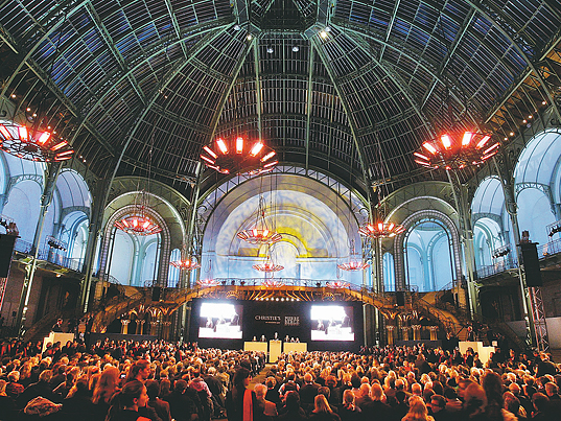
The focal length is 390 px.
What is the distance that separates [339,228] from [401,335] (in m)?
14.3

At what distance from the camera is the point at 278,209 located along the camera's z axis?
45.5 m

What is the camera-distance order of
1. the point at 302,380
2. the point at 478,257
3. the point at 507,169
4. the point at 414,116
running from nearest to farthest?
1. the point at 302,380
2. the point at 507,169
3. the point at 414,116
4. the point at 478,257

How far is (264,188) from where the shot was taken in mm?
42445

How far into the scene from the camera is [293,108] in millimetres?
34826

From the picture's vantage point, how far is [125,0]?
21861mm

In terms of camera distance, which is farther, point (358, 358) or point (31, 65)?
point (31, 65)

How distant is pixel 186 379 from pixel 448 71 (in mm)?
24578

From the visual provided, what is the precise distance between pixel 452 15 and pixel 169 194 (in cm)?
2676

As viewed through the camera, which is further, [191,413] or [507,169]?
[507,169]

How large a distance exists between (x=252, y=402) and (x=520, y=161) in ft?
92.1

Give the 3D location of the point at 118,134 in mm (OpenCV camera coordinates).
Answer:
(-12708, -5994, 31147)

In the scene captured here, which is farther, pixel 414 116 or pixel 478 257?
pixel 478 257

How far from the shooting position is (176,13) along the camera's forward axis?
77.7 ft

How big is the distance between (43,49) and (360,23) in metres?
18.6

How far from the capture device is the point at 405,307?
30.1 meters

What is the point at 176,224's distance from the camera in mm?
37723

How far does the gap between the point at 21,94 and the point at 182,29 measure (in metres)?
10.0

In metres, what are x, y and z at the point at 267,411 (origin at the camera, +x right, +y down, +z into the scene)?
(-0.19, 3.17, 6.18)

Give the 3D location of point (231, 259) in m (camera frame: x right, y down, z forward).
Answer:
(-5.34, 5.38, 42.99)

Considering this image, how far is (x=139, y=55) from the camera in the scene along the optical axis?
24.8m

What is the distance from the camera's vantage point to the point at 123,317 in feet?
107

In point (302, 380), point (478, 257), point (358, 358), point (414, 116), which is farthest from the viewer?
point (478, 257)
